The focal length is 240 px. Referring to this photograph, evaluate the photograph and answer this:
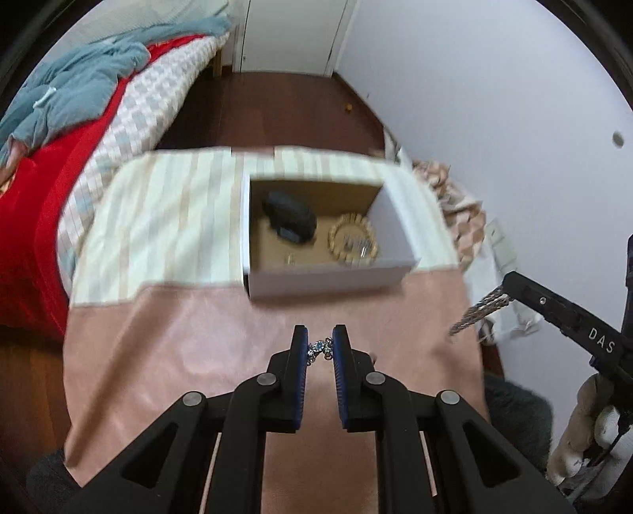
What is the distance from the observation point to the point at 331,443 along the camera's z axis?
0.202 m

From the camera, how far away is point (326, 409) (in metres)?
0.219

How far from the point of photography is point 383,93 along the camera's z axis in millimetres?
1214

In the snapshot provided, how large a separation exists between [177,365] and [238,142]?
1.127m

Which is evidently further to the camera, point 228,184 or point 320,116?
point 320,116

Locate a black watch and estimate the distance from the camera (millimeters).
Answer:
(291, 218), 270 millimeters

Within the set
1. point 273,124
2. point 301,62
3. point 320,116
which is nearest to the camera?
point 273,124

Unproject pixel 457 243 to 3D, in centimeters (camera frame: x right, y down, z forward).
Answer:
(46.5, -8.1, 71.3)

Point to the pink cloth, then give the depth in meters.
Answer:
(178, 348), 0.209 meters

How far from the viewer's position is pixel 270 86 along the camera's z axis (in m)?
1.431

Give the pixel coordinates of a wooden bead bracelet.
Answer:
(352, 244)

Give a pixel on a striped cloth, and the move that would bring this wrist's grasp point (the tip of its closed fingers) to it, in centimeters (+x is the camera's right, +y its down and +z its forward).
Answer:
(166, 222), offset (-19.6, -9.4, 13.6)

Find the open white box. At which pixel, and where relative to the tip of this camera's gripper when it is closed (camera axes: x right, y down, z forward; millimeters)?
(328, 280), offset (11, -23, 111)

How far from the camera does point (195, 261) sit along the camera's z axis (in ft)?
0.822

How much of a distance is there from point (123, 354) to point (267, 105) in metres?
1.567

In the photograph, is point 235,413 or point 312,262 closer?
point 235,413

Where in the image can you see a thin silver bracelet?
[321, 349]

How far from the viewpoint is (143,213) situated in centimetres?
26.3

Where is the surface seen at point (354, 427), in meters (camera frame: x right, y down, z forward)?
(0.012, 0.053, 0.067)

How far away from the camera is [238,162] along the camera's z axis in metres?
0.340

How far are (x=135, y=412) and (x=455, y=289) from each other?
44.9 cm

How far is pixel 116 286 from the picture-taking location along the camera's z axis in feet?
0.700

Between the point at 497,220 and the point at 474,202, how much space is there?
5.38 inches
